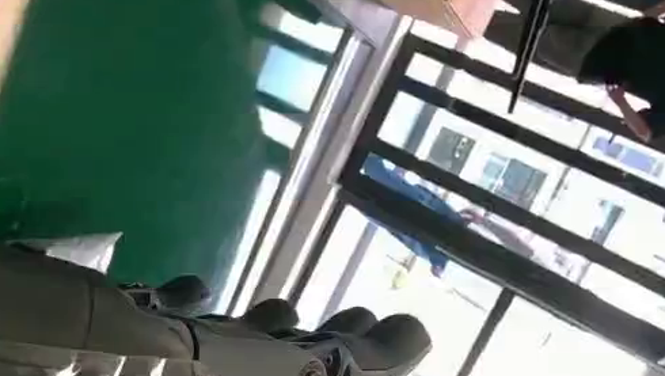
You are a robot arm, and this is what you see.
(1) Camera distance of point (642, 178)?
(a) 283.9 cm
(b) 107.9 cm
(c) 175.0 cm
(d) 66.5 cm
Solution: (a)
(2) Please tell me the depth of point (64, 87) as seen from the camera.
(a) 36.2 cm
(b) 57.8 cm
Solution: (a)
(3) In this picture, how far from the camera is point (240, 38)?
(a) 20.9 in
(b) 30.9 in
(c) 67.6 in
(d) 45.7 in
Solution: (a)
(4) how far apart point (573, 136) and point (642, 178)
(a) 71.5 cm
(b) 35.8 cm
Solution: (b)
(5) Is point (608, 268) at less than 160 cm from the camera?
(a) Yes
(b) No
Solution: (b)
